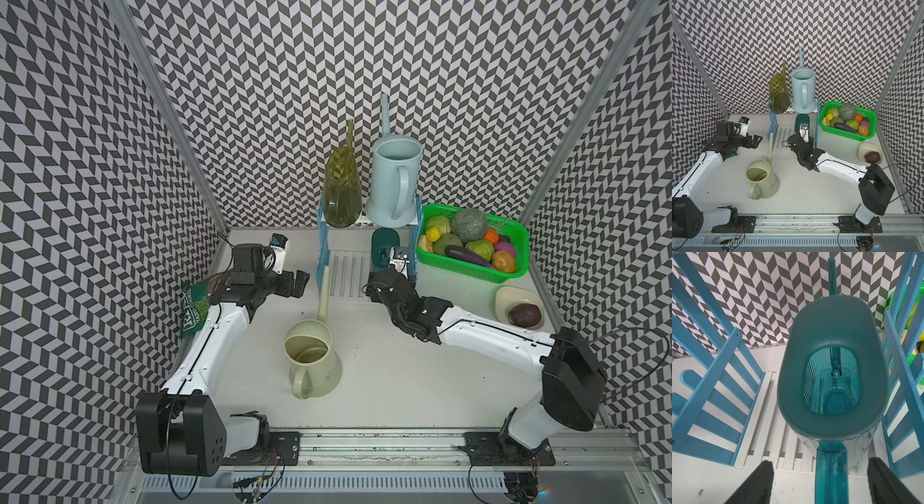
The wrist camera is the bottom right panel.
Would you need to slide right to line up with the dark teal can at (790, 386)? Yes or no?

No.

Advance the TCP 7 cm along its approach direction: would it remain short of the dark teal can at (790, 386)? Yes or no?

No.

